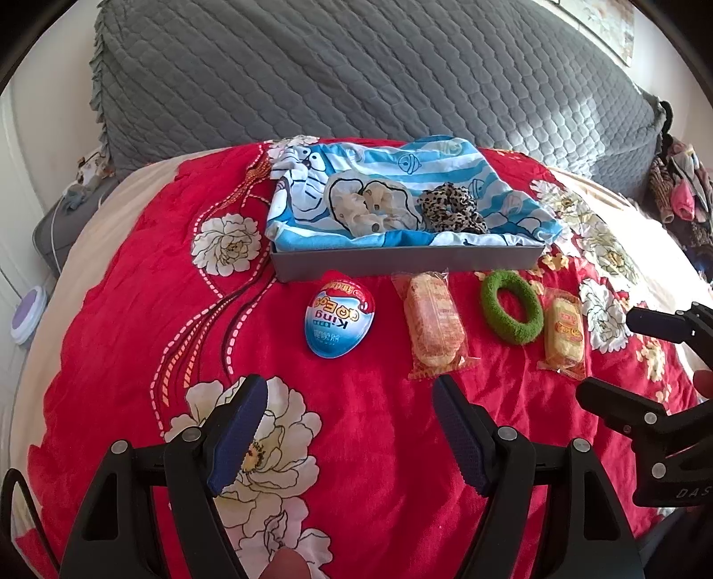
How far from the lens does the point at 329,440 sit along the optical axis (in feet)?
0.58

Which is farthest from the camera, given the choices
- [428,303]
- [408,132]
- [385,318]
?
[408,132]

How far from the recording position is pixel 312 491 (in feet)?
0.49

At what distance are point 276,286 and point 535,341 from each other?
0.26 metres

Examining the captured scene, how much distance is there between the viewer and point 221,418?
3.09 inches

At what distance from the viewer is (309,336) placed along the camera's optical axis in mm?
213

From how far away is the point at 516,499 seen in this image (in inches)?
1.82

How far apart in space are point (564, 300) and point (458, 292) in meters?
0.12

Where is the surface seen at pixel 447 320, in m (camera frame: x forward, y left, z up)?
(0.212, -0.076, -0.012)

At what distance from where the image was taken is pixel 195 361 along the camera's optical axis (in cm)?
19.9

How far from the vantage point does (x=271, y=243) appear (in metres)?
0.24

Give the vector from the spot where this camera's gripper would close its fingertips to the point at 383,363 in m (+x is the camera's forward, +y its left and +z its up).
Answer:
(0.087, -0.025, -0.012)

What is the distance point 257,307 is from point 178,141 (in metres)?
0.55

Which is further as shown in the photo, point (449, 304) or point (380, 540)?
point (449, 304)

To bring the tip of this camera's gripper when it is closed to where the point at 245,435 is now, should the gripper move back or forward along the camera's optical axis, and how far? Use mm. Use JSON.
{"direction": "back", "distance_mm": 44}

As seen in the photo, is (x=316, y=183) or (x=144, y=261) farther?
(x=316, y=183)

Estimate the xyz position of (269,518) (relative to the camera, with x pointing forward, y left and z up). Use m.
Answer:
(0.129, 0.052, -0.133)

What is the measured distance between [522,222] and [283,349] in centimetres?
30.5

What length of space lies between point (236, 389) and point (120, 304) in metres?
0.17

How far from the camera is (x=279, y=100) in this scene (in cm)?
46.7

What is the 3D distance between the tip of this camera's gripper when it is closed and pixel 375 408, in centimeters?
7.9

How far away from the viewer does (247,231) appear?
1.008 feet

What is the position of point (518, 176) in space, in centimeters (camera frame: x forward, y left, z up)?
(41.9, -32.0, 24.9)

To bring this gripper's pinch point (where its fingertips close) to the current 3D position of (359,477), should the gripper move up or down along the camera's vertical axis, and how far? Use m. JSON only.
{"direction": "down", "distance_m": 0.082}

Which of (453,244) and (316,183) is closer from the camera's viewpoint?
(453,244)

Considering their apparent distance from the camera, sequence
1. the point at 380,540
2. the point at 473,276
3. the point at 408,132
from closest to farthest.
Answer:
the point at 380,540, the point at 473,276, the point at 408,132

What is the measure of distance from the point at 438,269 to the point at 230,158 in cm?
40.8
